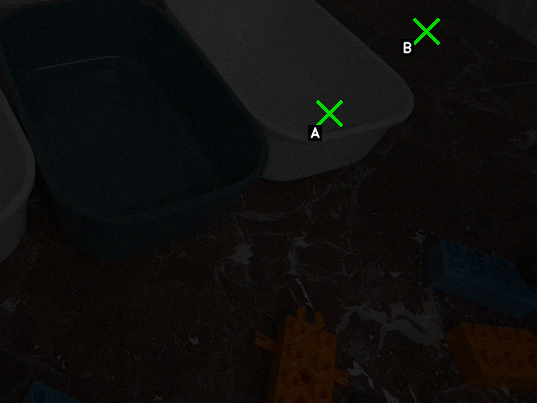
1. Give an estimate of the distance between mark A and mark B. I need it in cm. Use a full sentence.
distance from mark A to mark B is roughly 27.1cm
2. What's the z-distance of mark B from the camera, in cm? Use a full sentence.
Measured from the camera, mark B is 67.4cm away.
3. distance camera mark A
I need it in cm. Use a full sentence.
The distance between the lens and mark A is 48.6cm.
